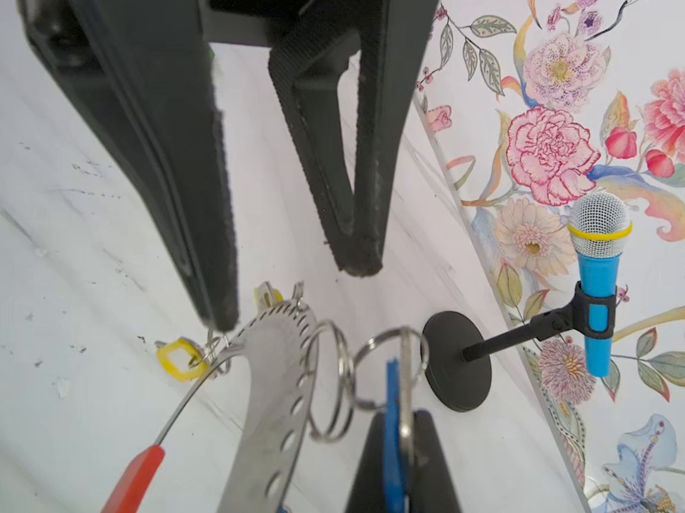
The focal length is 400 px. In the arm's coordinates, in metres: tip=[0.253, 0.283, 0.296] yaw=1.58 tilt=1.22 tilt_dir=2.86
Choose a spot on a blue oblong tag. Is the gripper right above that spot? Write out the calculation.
Blue oblong tag: pixel (393, 460)
Going straight down, the gripper lands at: (134, 498)
Error right in the image ≈ -0.011 m (as if seen from straight overhead; perspective puts the point's pixel right of the landing spot)
Error up in the image ≈ -0.007 m (as if seen from straight overhead; perspective puts the point's pixel above the landing spot)
Image right, in the arm's axes = (cos(yaw), sin(yaw)) = (cos(1.58), sin(1.58)) = (-0.009, 1.000)
Image up, in the arm's axes = (-sin(yaw), cos(yaw)) = (-1.000, -0.009)
Move = error right × image right + error up × image up = -0.011 × (-0.009, 1.000) + (-0.007) × (-1.000, -0.009) = (0.007, -0.011) m
Target = tip + move = (0.253, 0.283) + (0.007, -0.011) = (0.260, 0.272) m
Length of the move = √(0.007² + (-0.011)²) = 0.013 m
Lined up (within 0.02 m)? 0.013 < 0.02, so yes
